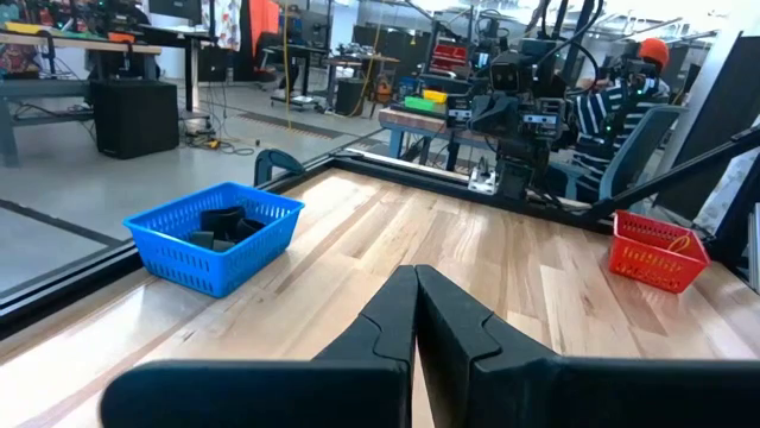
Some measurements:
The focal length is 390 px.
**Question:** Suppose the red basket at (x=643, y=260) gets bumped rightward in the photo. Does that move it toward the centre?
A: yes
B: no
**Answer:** B: no

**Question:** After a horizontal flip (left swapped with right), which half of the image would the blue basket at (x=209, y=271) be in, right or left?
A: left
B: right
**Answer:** B: right

